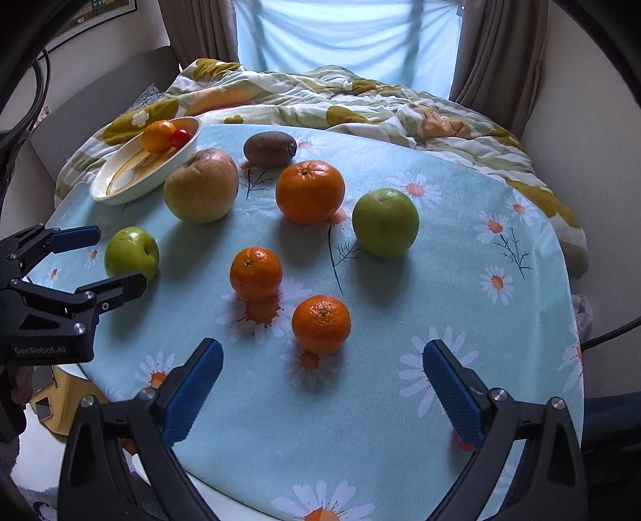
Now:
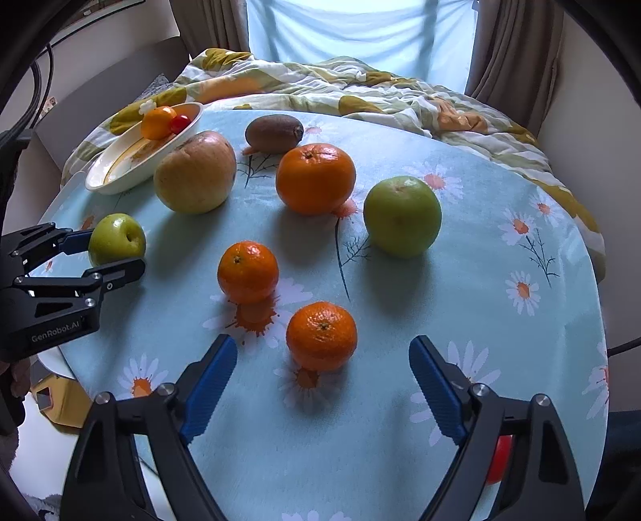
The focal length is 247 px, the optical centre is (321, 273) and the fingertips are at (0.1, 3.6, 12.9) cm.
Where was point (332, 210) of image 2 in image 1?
[326, 219]
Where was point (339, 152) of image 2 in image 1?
[330, 169]
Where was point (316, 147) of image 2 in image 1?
[310, 164]
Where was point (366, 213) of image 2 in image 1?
[355, 221]
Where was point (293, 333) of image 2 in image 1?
[298, 320]
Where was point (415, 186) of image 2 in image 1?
[395, 197]
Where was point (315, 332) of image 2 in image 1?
[316, 318]
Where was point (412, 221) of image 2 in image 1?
[394, 227]
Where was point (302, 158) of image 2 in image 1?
[299, 175]
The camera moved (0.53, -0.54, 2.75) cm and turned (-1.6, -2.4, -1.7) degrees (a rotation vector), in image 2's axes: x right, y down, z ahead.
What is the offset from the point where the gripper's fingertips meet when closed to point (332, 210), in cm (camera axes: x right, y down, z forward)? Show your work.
Match in image 1: (326, 219)
Lens distortion: small
Corrected for the turn = (326, 219) rotated by (1.6, 2.4, 1.7) degrees = (338, 212)
Disparity in x = 338 - 332 = 6 px, too small to triangulate
Depth ≈ 17.1 cm
Right of the camera = (x - centre x) * depth / focal length = (332 - 321) * 17.1 / 247 = 0.8 cm
Down from the camera = (y - centre y) * depth / focal length = (210 - 273) * 17.1 / 247 = -4.4 cm
Offset = (right, down, depth) - fingertips = (0.8, -4.4, 17.1) - (0.1, 3.6, 12.9) = (0.7, -8.0, 4.2) cm
If I closed now, would that point be between the fingertips? no
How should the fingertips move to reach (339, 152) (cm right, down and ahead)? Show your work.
Match in image 1: (330, 169)
Lens distortion: small
Corrected for the turn = (330, 169) rotated by (1.6, 2.4, 1.7) degrees = (344, 161)
Disparity in y = 161 - 152 = 9 px, too small to triangulate
Depth ≈ 15.7 cm
Right of the camera ≈ 1.3 cm
Down from the camera ≈ -8.4 cm
Offset = (right, down, depth) - fingertips = (1.3, -8.4, 15.7) - (0.1, 3.6, 12.9) = (1.2, -12.0, 2.8) cm
If I closed now, would that point be between the fingertips? no
